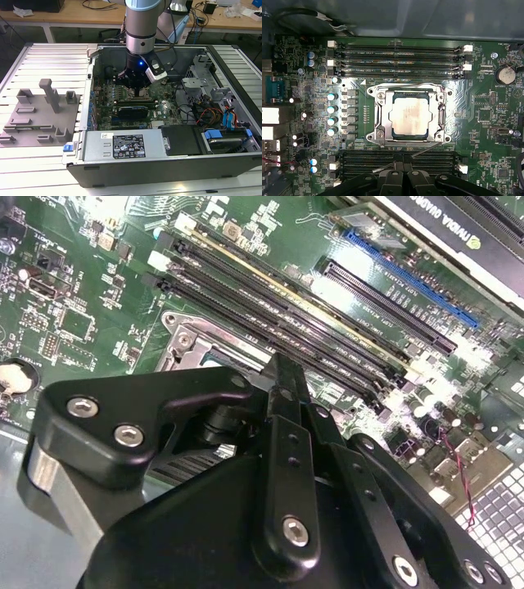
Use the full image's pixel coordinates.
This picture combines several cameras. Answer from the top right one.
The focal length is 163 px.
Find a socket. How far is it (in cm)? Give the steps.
Pixel: (378, 122)
Opposite edges: (374, 116), (445, 117)
Size in the image = sqrt((445 - 374)^2 + (117 - 116)^2) = 71 px
Real size ≈ 8.4 cm
Depth = focal length * real size / size in the image = 163 * 8.4 / 71 = 19.3 cm
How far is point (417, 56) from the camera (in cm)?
19.2
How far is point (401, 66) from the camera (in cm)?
19.1
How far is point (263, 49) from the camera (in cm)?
17.2
